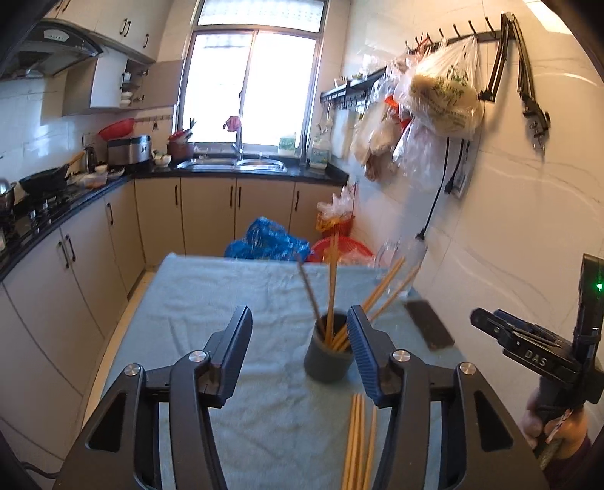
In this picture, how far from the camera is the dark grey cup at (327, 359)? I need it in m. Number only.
0.302
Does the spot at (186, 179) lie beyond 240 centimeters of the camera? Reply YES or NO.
NO
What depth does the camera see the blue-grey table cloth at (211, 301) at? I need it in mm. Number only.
461
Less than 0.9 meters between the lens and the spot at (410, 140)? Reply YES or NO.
YES
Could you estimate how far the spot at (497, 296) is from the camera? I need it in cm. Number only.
43.2
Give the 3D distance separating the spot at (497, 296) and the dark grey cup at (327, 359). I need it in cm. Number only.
49.3
